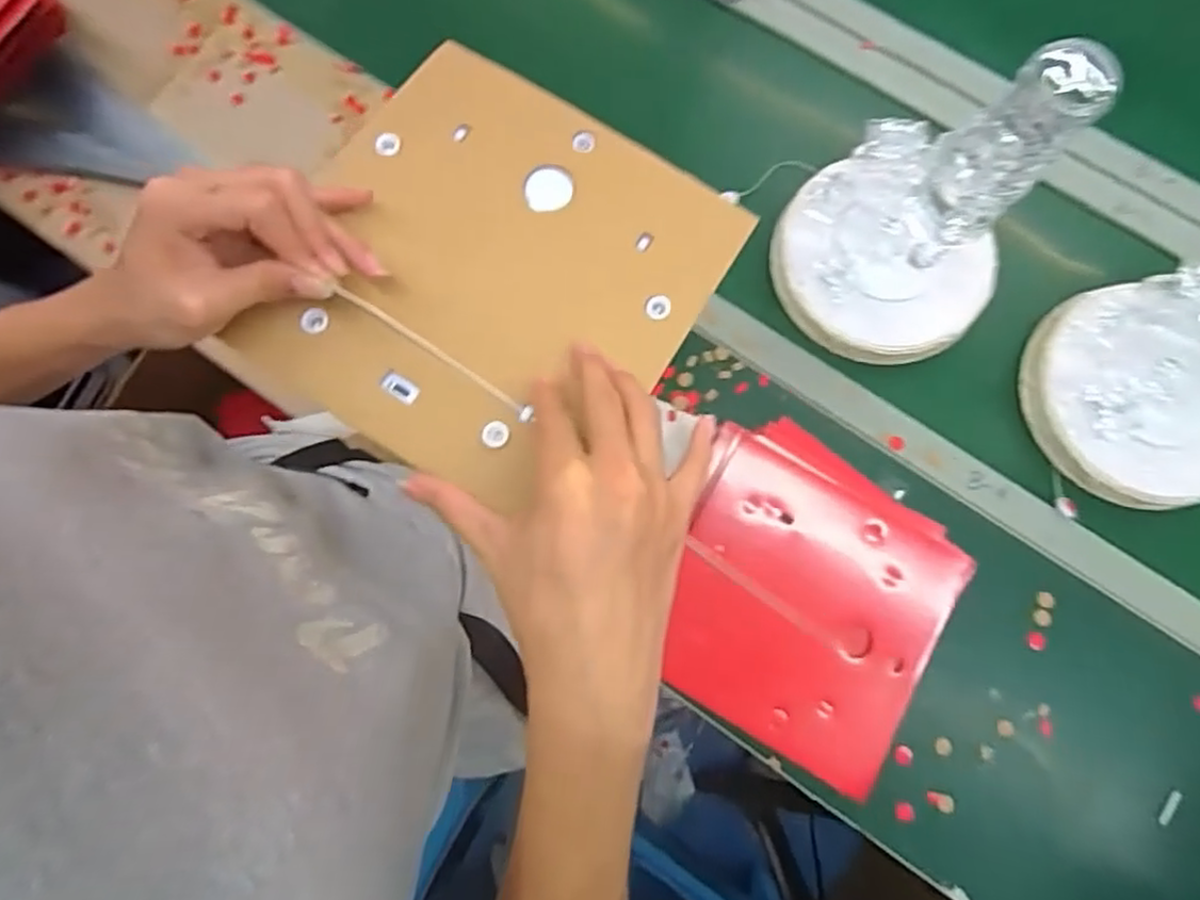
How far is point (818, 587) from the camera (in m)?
0.627
